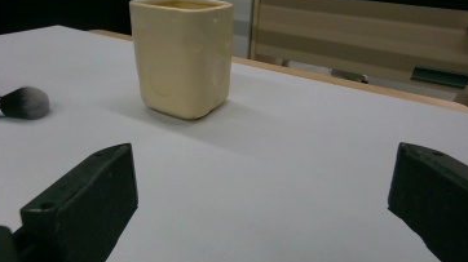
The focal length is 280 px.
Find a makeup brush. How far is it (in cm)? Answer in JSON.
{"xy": [25, 103], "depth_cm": 27.8}
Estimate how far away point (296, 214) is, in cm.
19.4
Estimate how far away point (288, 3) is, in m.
1.366
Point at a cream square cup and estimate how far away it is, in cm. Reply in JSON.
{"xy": [181, 25], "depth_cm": 23.8}
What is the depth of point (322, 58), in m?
1.431
